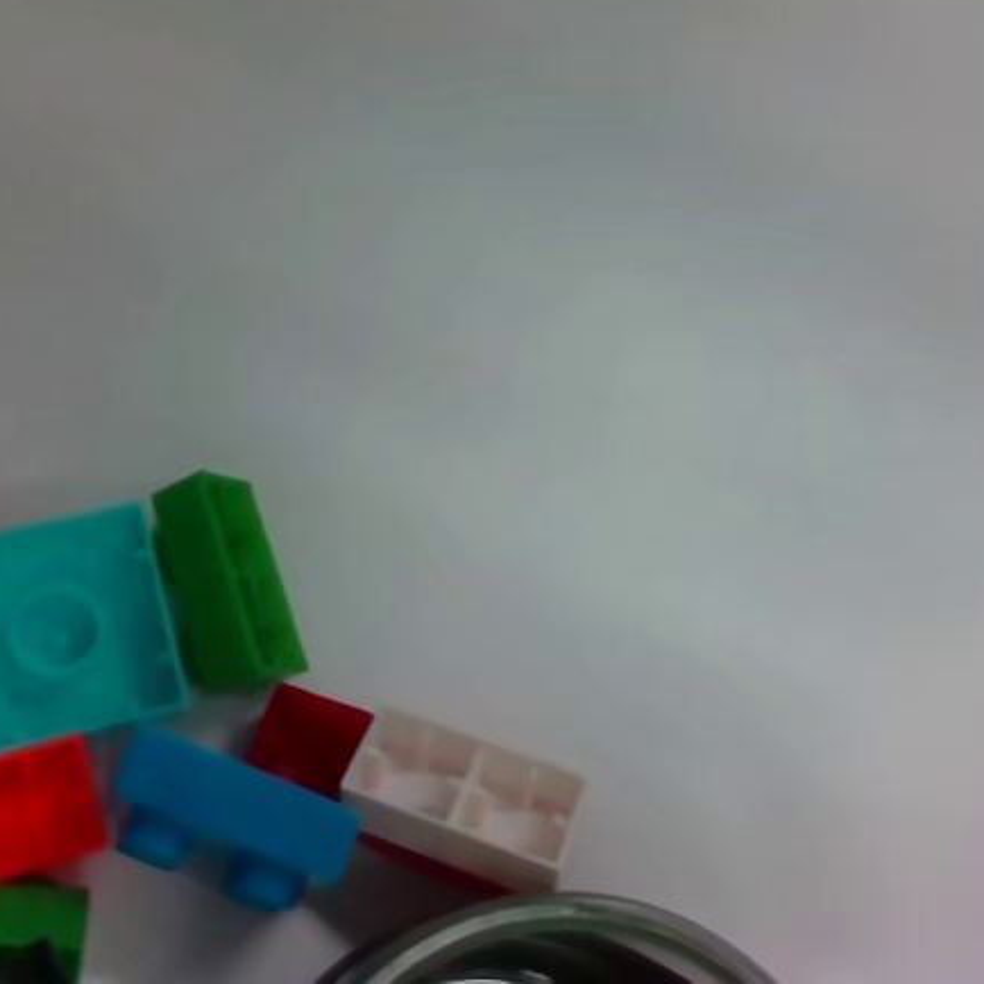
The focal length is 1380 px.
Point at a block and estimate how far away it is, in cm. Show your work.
Location: (57, 638)
Edge pixels: (27, 528), (75, 733)
Apparent span = sqrt((75 - 27)**2 + (733 - 528)**2) = 211 px
Actual span ~ 3.1 cm
Distance from the camera = focal length * actual span / apparent span = 1380 * 3.1 / 211 = 20.3 cm
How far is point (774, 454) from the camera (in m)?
0.237
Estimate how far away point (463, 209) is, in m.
0.242
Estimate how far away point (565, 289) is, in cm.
24.0
